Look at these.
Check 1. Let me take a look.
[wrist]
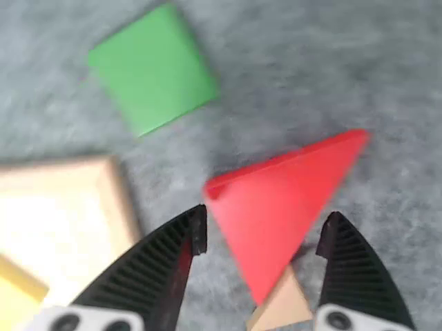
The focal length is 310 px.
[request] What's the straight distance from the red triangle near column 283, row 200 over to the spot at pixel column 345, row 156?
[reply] 31 mm
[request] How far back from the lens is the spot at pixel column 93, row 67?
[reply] 123 mm
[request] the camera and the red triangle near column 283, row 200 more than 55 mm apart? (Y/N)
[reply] Y
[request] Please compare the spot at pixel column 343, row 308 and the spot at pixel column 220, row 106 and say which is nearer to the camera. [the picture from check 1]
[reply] The spot at pixel column 343, row 308
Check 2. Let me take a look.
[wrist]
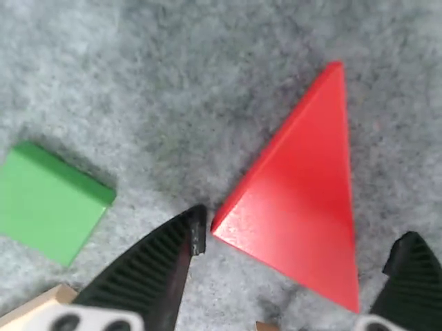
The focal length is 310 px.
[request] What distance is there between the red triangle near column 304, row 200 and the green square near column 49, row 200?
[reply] 89 mm
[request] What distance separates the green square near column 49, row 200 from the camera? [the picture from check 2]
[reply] 108 mm
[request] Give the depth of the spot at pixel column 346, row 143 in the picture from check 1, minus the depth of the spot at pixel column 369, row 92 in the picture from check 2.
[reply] 26 mm
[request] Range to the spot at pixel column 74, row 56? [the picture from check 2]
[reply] 96 mm
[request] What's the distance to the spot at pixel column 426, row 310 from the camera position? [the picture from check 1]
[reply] 162 mm
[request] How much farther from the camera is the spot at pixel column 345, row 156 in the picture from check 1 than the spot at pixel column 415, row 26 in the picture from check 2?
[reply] 36 mm
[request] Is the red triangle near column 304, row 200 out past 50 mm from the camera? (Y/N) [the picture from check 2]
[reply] Y
